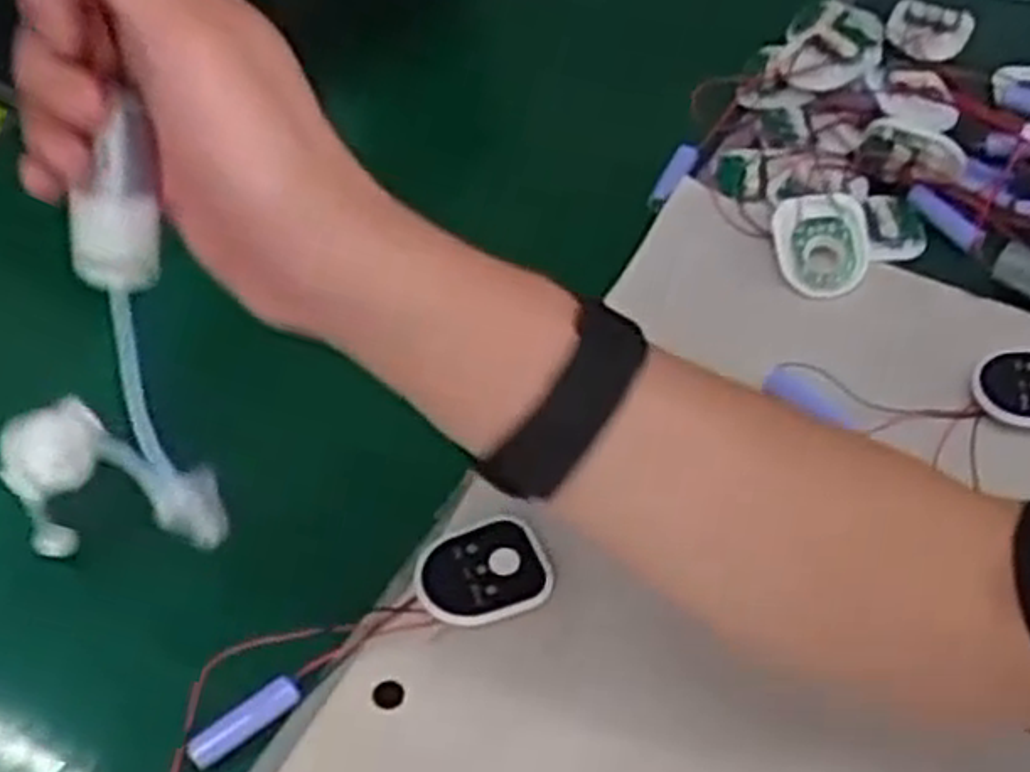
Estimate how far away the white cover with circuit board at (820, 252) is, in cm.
63.0
